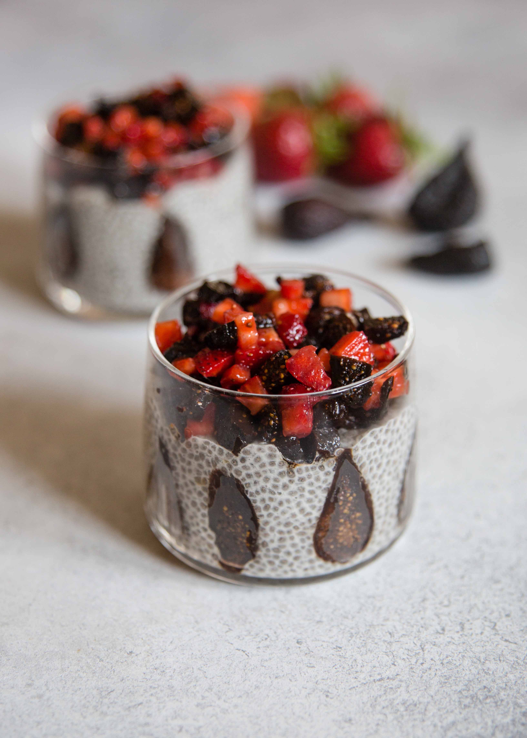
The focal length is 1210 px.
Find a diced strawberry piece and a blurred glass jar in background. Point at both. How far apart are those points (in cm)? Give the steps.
Diced strawberry piece: at (380, 381), depth ≈ 34.6 cm
Blurred glass jar in background: at (140, 219), depth ≈ 48.0 cm
Difference across the image ≈ 10.3 cm
Depth difference = 48.0 − 34.6 = 13.4 cm
Total distance = √(difference across the image² + depth difference²) = √(10.3² + 13.4²) = 16.9 cm
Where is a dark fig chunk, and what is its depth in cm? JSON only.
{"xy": [344, 515], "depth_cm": 35.5}
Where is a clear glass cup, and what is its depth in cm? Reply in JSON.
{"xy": [275, 475], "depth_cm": 34.3}
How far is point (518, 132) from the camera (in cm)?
69.7
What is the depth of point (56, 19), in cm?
85.8
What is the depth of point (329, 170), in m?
0.642
